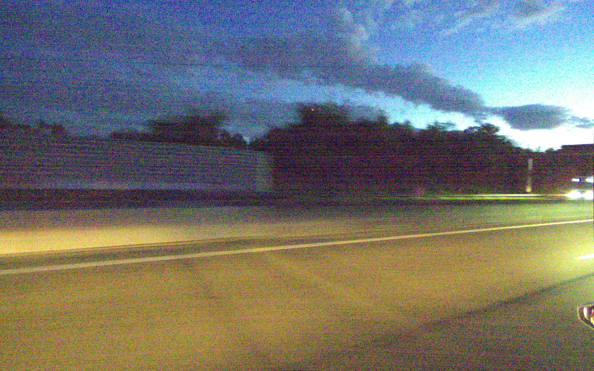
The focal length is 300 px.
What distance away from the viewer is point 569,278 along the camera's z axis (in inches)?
211

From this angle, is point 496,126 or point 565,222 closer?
point 565,222

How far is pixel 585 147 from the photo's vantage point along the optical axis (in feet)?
174

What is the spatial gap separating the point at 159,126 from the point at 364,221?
3379cm

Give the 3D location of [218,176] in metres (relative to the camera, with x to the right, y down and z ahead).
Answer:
(-7.18, -0.95, 26.99)

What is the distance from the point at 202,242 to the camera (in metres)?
7.35

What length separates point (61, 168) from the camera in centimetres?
2151

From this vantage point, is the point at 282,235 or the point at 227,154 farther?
the point at 227,154

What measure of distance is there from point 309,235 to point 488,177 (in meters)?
60.2

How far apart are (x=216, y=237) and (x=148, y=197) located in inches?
756

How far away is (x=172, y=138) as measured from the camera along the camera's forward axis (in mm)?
33192

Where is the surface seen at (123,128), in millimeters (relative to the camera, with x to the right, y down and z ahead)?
(-20676, -6709, 35787)

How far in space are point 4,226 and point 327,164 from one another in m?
32.8

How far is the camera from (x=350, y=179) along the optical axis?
40.3m

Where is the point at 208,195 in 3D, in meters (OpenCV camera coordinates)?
(-7.86, 0.66, 26.45)

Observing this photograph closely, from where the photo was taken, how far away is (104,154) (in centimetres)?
2274

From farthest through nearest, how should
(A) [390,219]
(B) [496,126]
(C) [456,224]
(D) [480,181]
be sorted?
(B) [496,126] > (D) [480,181] > (C) [456,224] > (A) [390,219]

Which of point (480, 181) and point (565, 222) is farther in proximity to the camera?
point (480, 181)

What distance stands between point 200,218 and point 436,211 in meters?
9.26

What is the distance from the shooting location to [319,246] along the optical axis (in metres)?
7.51

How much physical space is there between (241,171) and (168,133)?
14.1 m

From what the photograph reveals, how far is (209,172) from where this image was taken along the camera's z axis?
2666 centimetres

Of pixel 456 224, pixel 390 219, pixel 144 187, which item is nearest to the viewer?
pixel 390 219
